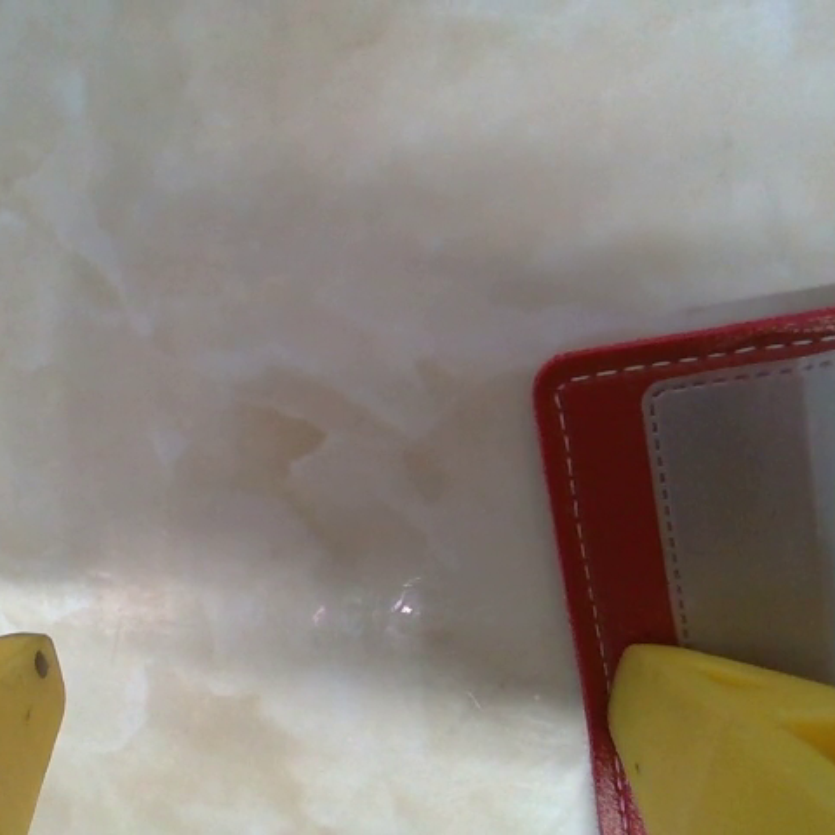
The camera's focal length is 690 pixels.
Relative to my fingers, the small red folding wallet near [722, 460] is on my right.
